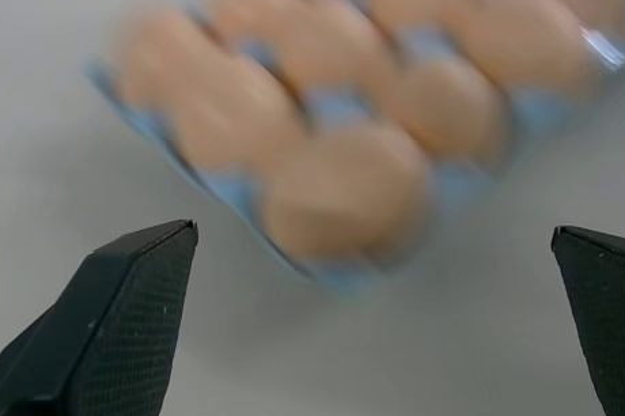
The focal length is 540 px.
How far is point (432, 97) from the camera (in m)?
0.171
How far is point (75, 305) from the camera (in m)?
0.065
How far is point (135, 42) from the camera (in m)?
0.186
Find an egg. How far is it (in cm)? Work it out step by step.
Pixel: (343, 197)
Edge pixels: (259, 203), (426, 181)
Size in the image = sqrt((426 - 259)**2 + (203 - 181)**2) = 168 px
True size ~ 5.0 cm
Distance = focal length * true size / size in the image = 540 * 5.0 / 168 = 16.1 cm
